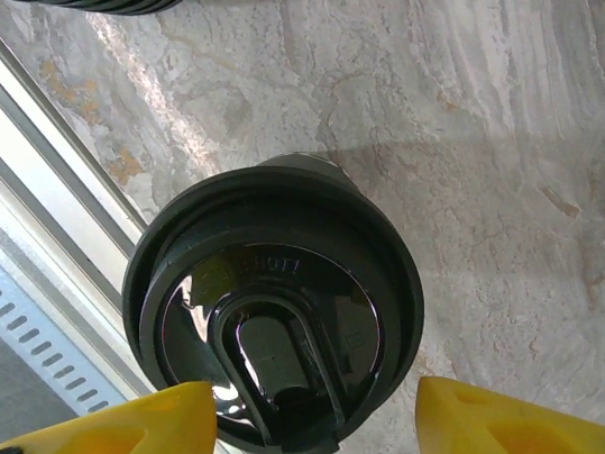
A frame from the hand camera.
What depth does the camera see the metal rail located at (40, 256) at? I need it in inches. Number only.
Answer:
10.3
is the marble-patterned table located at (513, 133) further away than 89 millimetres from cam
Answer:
yep
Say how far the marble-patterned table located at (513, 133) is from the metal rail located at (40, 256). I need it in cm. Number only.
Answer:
27.3
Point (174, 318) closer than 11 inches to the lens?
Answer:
yep
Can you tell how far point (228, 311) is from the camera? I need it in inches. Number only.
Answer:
4.6
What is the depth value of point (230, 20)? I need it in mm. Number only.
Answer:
210
